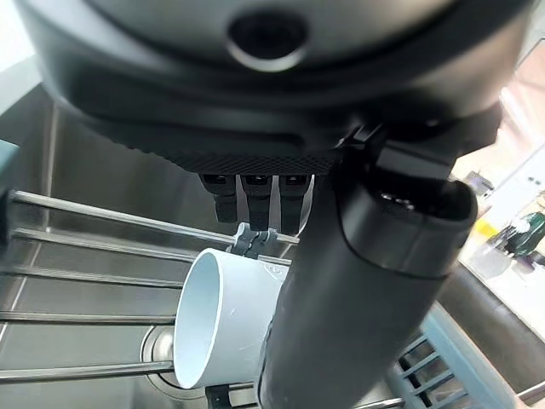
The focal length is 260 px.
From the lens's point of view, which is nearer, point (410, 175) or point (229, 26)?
point (229, 26)

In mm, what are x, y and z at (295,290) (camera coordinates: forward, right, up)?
(89, 4, -26)

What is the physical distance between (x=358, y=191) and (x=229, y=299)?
0.132 m

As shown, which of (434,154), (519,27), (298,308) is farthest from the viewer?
(298,308)

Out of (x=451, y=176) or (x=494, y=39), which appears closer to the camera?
(x=494, y=39)

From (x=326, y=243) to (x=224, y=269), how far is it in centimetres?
12.2

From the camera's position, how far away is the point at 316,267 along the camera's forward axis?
0.080m

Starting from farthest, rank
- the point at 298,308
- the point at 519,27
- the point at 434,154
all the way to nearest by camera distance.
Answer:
1. the point at 298,308
2. the point at 434,154
3. the point at 519,27

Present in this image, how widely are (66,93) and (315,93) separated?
0.049 metres

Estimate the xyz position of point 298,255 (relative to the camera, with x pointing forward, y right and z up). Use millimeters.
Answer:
(88, 5, -14)

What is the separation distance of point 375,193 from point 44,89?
327mm

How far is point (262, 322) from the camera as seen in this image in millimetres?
177

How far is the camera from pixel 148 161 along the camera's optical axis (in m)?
0.310

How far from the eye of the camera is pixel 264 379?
0.112 metres

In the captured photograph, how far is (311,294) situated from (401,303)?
0.087ft

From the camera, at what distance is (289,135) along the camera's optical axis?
61 millimetres

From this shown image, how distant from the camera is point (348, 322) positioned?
0.262 ft

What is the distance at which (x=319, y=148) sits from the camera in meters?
0.066

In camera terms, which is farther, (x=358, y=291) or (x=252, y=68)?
(x=358, y=291)

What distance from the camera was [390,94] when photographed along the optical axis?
0.168 ft

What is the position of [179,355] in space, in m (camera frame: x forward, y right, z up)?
(0.207, -0.084, -0.113)

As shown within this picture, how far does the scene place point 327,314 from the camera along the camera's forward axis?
0.268ft
